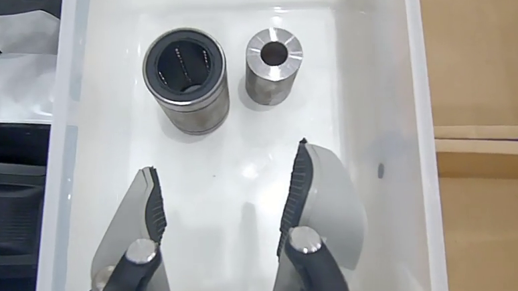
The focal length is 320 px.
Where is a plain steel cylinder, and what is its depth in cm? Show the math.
Position in the image: (274, 53)
Edges: (246, 65), (299, 67)
Size in the image = sqrt((299 - 246)^2 + (67 - 65)^2) = 53 px
Real size ≈ 3.5 cm
Distance from the camera = focal length * real size / size in the image = 320 * 3.5 / 53 = 21.1 cm
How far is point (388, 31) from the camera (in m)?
0.184
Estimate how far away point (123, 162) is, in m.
0.258
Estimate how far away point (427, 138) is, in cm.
15.4
